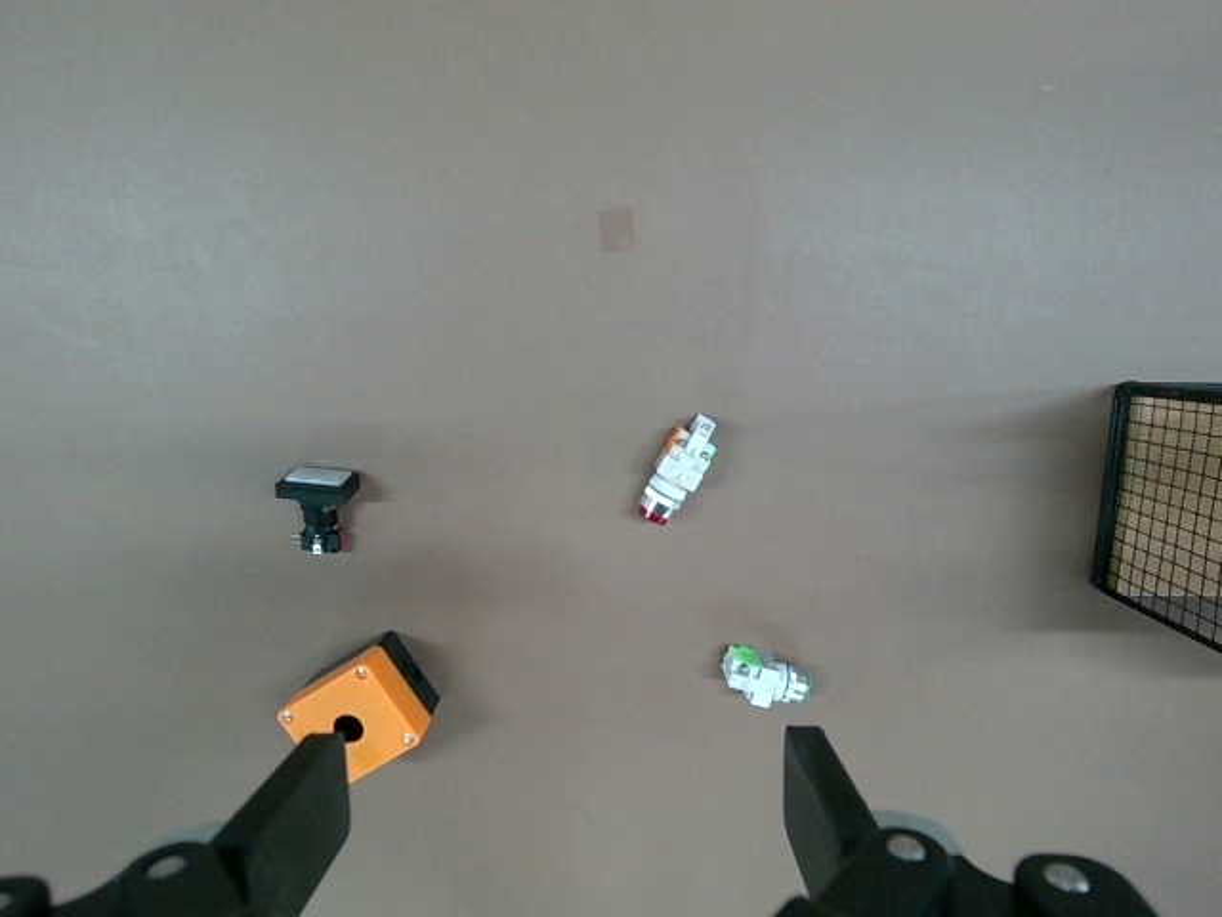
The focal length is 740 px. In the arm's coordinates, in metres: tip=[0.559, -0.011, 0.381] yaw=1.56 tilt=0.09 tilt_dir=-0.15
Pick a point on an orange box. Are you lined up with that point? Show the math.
Orange box: at (375, 698)
Going straight down, the gripper lands at: (610, 456)
Offset right in the image ~ -0.164 m
Offset up in the image ~ -0.157 m
Image right, in the arm's axes = (cos(yaw), sin(yaw)) = (cos(1.56), sin(1.56)) = (0.011, 1.000)
Image up, in the arm's axes = (-sin(yaw), cos(yaw)) = (-1.000, 0.011)
Move = offset right * image right + offset up * image up = -0.164 * (0.011, 1.000) + (-0.157) * (-1.000, 0.011) = (0.155, -0.166) m
Target = tip + move = (0.559, -0.011) + (0.155, -0.166) = (0.714, -0.177) m
Distance to move = sqrt(0.155**2 + (-0.166)**2) = 0.227 m
Lined up (within 0.02 m)? 0.227 >= 0.02, so no
